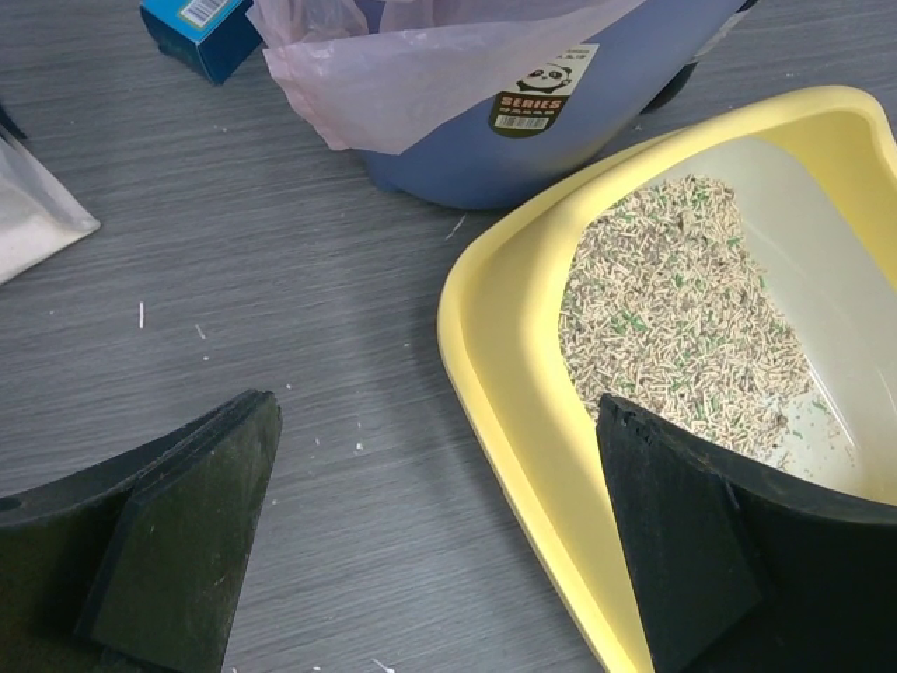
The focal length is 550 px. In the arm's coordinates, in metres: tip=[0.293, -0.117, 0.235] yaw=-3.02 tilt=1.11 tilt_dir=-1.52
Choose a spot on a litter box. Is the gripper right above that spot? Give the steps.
Litter box: at (805, 157)
Going straight down, the gripper lands at: (398, 442)
Offset right in the image ≈ 0.233 m
Offset up in the image ≈ 0.161 m
Image right, in the arm's axes = (cos(yaw), sin(yaw)) = (cos(-3.02), sin(-3.02)) = (-0.993, -0.121)
Image up, in the arm's axes = (-sin(yaw), cos(yaw)) = (0.121, -0.993)
Move = offset right × image right + offset up × image up = 0.233 × (-0.993, -0.121) + 0.161 × (0.121, -0.993) = (-0.212, -0.188) m
New position = tip + move = (0.293, -0.117) + (-0.212, -0.188) = (0.081, -0.305) m
Distance to move = √((-0.212)² + (-0.188)²) = 0.283 m
Lined up (within 0.02 m)? 0.283 ≥ 0.02, so no
